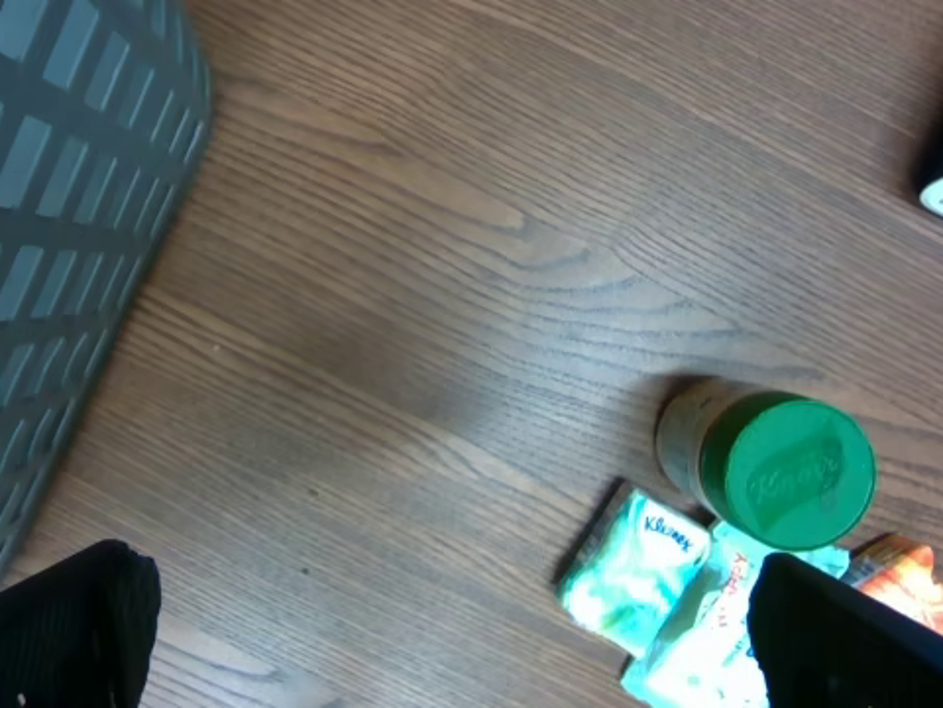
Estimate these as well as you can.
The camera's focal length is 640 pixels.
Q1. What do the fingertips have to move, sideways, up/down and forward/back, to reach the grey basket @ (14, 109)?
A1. 0.110 metres left, 0.058 metres up, 0.102 metres forward

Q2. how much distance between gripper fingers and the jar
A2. 0.215 metres

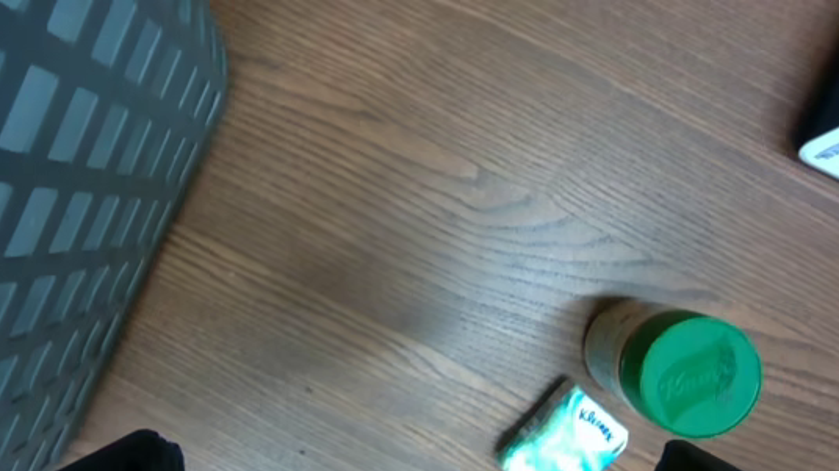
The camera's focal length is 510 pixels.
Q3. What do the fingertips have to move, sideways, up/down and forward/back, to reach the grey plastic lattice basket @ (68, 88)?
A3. 0.109 metres left, 0.057 metres up, 0.101 metres forward

